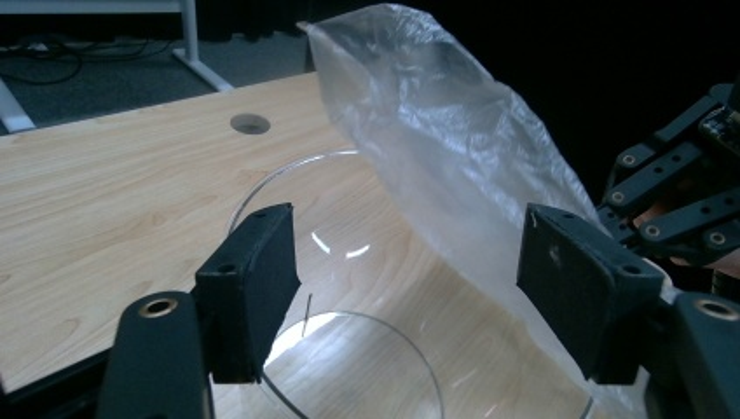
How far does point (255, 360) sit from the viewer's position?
7.4 cm

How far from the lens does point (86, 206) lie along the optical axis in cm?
33.5

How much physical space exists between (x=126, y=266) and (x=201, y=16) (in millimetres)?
2302

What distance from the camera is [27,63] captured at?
1563 mm

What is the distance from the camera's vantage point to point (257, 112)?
0.52 m

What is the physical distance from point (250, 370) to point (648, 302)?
0.07m

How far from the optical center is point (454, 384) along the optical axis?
0.30 metres

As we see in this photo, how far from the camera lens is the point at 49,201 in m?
0.33

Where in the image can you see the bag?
(437, 131)

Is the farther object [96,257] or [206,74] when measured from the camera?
[206,74]

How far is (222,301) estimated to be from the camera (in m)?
0.07

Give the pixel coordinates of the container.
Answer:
(376, 288)

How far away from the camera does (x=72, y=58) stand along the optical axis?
1.68 meters

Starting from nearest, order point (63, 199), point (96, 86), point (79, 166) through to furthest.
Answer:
1. point (63, 199)
2. point (79, 166)
3. point (96, 86)

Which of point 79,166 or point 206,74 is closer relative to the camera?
point 79,166

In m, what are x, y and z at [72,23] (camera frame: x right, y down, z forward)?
(-1.401, -0.876, 1.767)

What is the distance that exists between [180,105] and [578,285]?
1.702 ft

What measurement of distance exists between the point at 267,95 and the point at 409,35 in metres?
0.42

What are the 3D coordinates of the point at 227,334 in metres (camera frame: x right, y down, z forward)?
(-0.027, 0.024, 0.072)
